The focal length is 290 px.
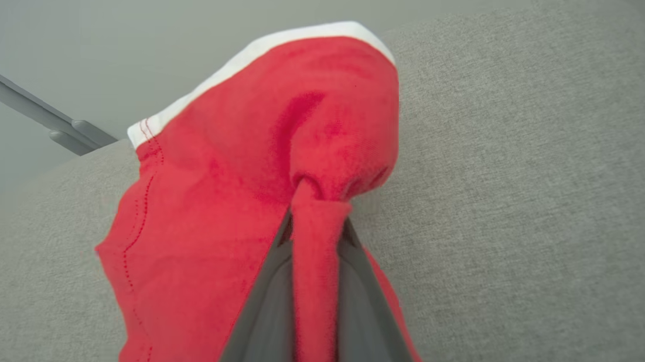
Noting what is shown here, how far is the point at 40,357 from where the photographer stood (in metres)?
0.150

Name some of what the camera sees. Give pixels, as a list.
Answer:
- garment [258, 164]

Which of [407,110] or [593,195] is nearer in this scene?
[593,195]

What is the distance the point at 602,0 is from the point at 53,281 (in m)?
0.382

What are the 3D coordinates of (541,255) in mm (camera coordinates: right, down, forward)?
(87, 30, 118)

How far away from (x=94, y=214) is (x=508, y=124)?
0.843ft

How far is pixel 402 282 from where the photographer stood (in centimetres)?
12.5

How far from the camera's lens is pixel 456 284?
0.120 metres

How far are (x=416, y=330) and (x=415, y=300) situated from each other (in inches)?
0.45

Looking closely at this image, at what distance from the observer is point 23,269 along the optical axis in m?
0.182

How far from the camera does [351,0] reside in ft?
1.375

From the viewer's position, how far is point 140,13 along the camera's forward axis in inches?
16.09

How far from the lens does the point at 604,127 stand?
0.446ft

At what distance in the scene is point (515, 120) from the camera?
0.479 ft

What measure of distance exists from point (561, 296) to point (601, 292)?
1.4 cm

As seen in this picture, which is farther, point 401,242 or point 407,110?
point 407,110

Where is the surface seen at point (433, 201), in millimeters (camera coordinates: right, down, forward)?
(52, 10, 137)

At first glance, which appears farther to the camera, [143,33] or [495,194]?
[143,33]
